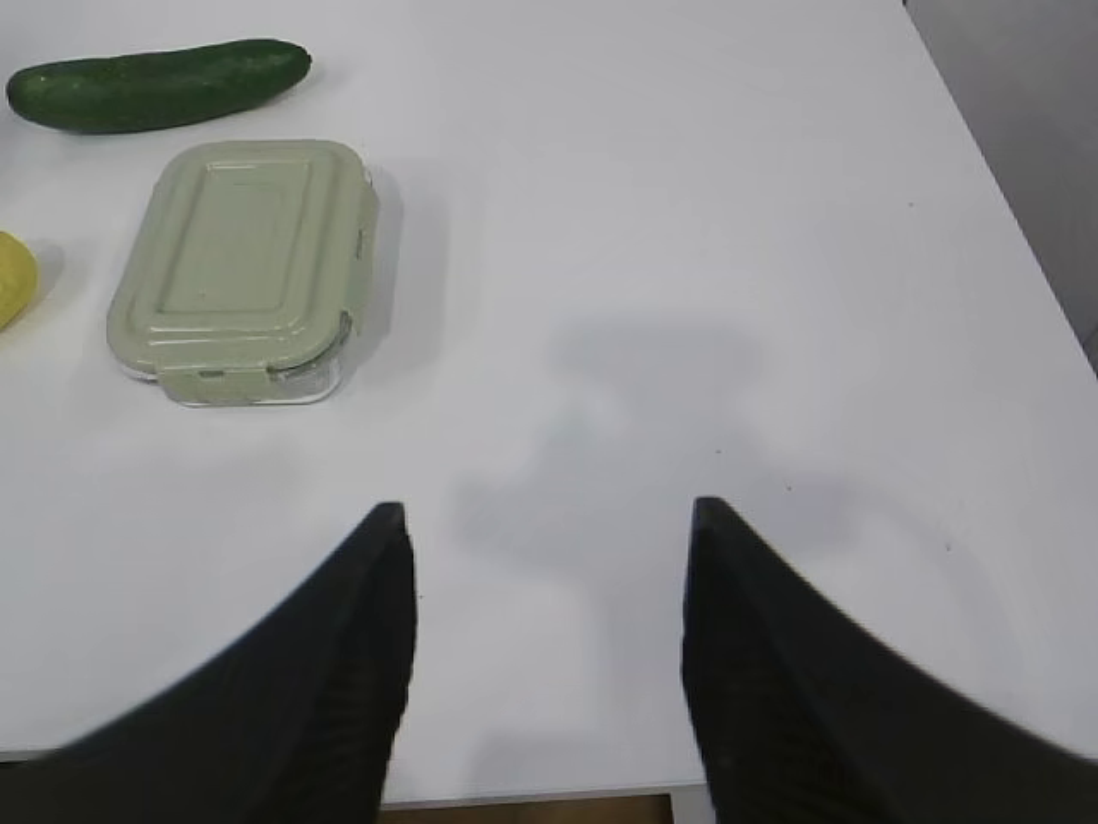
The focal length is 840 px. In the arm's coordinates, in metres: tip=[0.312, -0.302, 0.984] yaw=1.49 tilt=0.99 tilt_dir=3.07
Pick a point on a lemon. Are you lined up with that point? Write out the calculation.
Lemon: pixel (18, 261)
Spot straight below the gripper: (541, 778)
Gap right in the image: about -0.257 m
Gap up in the image: about 0.236 m
Image right, in the arm's axes = (cos(yaw), sin(yaw)) = (cos(1.49), sin(1.49)) = (0.081, 0.997)
Image up, in the arm's axes = (-sin(yaw), cos(yaw)) = (-0.997, 0.081)
Move = gap right * image right + gap up * image up = -0.257 * (0.081, 0.997) + 0.236 * (-0.997, 0.081) = (-0.256, -0.237) m
Goal = tip + move = (0.312, -0.302) + (-0.256, -0.237) = (0.056, -0.539) m
Distance to move = sqrt((-0.256)^2 + (-0.237)^2) = 0.349 m
Lined up (within 0.02 m)? 0.349 >= 0.02, so no
